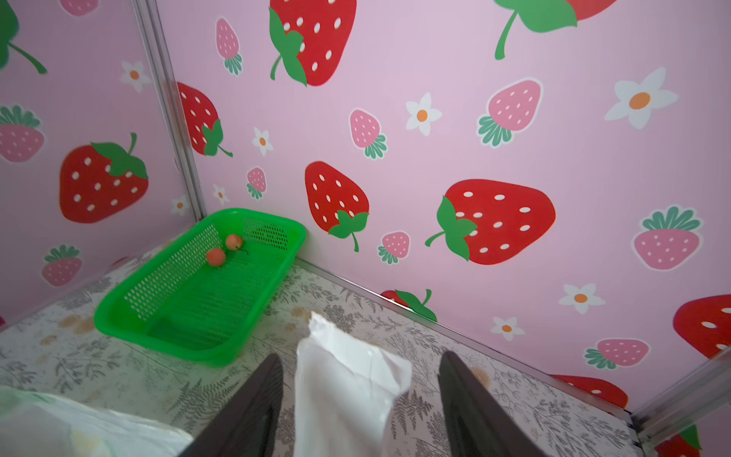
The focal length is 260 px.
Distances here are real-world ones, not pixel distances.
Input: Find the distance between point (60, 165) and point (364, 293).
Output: Around 70.5 centimetres.
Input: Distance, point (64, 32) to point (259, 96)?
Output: Around 36.0 centimetres.
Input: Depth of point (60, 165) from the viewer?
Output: Around 53.5 centimetres.
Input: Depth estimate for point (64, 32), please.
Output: Around 48.9 centimetres.
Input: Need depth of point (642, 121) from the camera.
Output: Around 33.0 centimetres.
